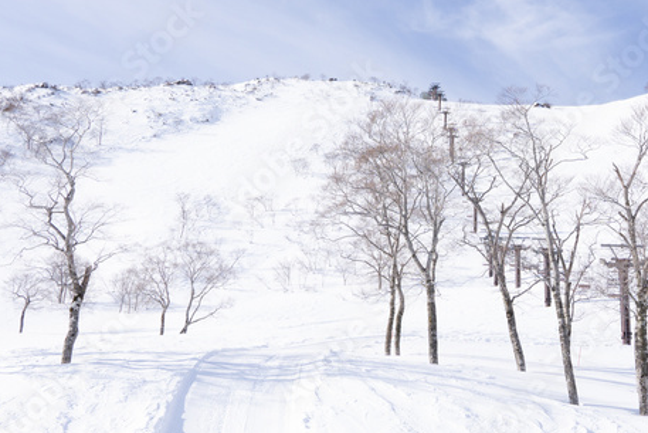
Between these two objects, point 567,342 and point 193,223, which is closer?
point 567,342

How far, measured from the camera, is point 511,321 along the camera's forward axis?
2867 cm

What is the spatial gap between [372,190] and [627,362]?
14.4 meters

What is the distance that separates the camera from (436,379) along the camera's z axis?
85.7 ft

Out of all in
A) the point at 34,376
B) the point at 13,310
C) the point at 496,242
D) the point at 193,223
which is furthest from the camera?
the point at 193,223

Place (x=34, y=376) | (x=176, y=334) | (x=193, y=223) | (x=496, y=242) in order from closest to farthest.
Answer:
(x=34, y=376), (x=496, y=242), (x=176, y=334), (x=193, y=223)

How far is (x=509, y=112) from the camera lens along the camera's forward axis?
27618 mm

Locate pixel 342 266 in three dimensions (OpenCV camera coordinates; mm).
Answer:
(1933, 4410, 66554)

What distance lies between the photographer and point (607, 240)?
68.7 metres

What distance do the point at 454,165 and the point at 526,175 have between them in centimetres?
541

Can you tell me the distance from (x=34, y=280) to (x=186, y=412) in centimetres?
4337

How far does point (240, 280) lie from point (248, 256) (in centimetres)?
628

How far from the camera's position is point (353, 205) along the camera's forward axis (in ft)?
112

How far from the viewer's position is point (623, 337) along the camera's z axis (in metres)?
37.3

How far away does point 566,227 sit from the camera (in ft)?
208

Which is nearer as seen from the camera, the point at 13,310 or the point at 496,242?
the point at 496,242

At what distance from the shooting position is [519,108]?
2685 centimetres

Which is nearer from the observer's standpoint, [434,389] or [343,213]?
[434,389]

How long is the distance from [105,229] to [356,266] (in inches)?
1185

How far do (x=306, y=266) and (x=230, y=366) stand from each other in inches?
1508

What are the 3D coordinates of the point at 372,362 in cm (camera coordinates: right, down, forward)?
(202, 567, 2901)

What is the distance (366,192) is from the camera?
35.6 m

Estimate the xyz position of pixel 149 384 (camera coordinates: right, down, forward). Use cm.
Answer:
(-538, 525, 2480)
